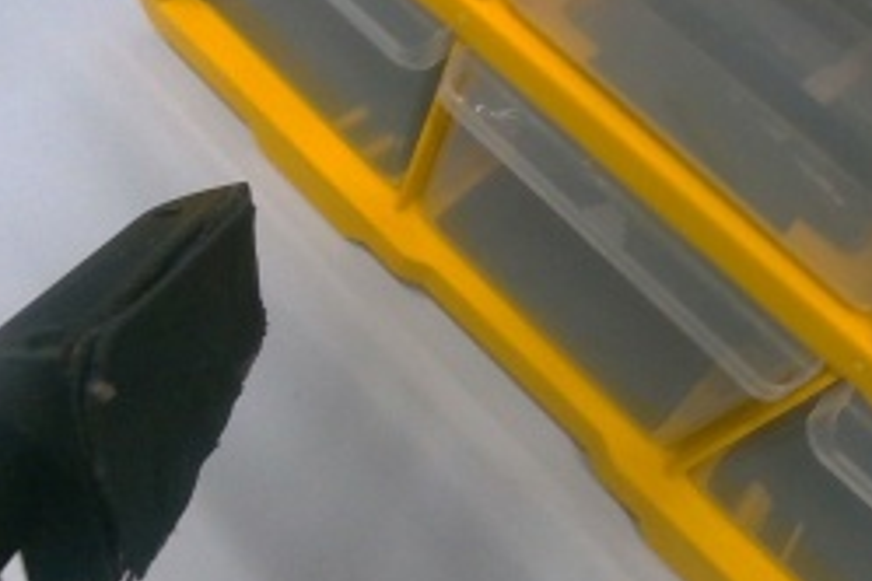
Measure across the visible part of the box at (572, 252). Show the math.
Actual size ≈ 11.0 cm
Endpoints: (447, 141), (741, 402)
Size in pixels = √((741 - 447)² + (402 - 141)²) = 393 px
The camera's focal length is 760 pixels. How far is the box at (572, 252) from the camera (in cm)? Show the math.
Depth = focal length × actual size / size in pixels = 760 × 11.0 / 393 = 21.3 cm
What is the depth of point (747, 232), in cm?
17.1
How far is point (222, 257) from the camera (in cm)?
8.2
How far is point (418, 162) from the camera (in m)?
0.238
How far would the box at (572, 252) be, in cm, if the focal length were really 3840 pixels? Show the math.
Depth = focal length × actual size / size in pixels = 3840 × 11.0 / 393 = 107.5 cm
